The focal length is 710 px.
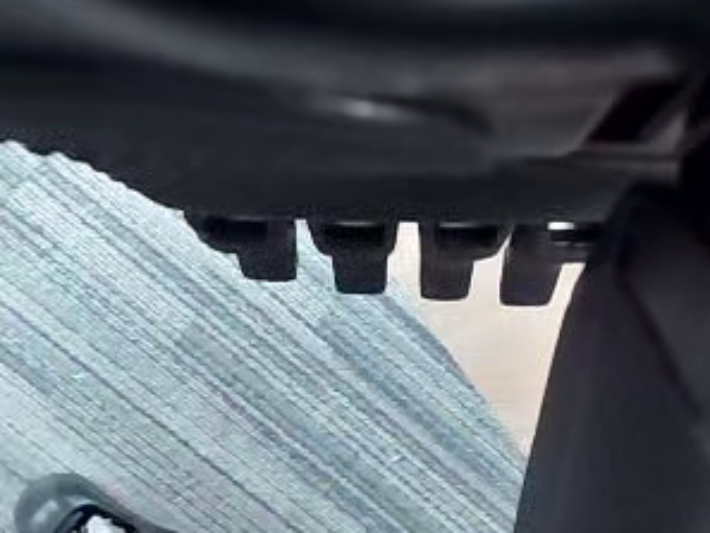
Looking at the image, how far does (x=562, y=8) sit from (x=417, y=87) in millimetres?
11

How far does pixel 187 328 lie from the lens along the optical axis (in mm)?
550

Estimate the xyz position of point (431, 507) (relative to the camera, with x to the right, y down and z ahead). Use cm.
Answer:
(6.2, 19.6, 55.7)

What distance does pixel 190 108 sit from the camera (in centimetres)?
5.5

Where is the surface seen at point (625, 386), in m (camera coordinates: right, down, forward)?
(0.022, 0.010, 0.055)

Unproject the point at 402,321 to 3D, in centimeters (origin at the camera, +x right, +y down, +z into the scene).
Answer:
(3.9, 4.5, 58.1)

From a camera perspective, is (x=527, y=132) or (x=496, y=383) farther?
(x=496, y=383)

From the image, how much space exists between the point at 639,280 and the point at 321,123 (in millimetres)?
28

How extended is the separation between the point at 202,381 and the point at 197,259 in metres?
0.093

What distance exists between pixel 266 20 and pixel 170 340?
52.2cm

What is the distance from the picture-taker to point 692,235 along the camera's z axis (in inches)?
2.01

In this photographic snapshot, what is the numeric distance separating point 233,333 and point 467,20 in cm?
52.5

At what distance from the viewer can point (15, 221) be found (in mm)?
541

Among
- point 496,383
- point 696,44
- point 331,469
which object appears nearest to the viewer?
point 696,44

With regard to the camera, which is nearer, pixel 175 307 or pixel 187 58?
pixel 187 58

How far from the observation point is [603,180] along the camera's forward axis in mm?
65

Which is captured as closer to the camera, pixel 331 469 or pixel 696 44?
pixel 696 44

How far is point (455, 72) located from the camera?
0.154 ft

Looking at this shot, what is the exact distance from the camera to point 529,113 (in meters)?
0.051

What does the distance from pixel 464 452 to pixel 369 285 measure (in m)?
0.447

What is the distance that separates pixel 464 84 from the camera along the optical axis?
4.8 cm

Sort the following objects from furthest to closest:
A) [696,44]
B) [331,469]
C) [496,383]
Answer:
1. [331,469]
2. [496,383]
3. [696,44]

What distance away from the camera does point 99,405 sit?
528mm
